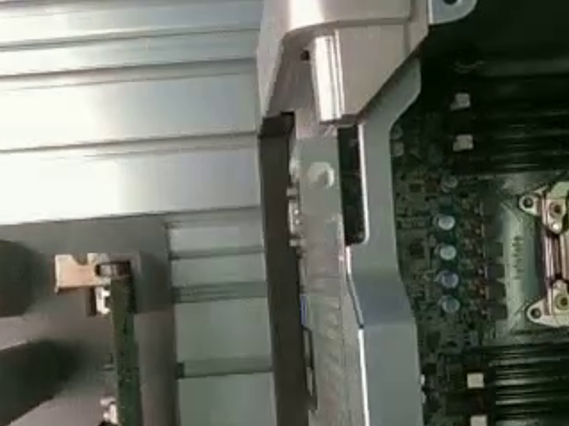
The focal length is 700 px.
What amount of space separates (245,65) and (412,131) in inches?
3.74

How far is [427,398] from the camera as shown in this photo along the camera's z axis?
355 millimetres

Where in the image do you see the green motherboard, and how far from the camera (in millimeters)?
(453, 221), 363 millimeters

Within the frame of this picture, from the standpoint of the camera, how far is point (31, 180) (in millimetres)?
366

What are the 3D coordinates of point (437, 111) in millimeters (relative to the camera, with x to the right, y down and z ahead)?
(76, -50, 364)

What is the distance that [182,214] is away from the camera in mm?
371

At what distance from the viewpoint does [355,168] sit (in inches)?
8.85

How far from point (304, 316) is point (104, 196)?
0.407ft

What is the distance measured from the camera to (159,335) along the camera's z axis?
1.187ft

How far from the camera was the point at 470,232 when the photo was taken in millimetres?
364

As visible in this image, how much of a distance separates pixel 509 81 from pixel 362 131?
0.581ft

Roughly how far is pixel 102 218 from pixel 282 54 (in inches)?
6.62

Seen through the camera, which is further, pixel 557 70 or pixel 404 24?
pixel 557 70

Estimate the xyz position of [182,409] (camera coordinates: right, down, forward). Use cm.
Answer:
(-5.4, 10.4, 36.2)

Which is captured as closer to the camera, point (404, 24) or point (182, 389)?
point (404, 24)

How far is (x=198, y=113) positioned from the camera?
0.377 metres

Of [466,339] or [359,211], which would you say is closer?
[359,211]

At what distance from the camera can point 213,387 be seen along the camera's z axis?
1.192 ft
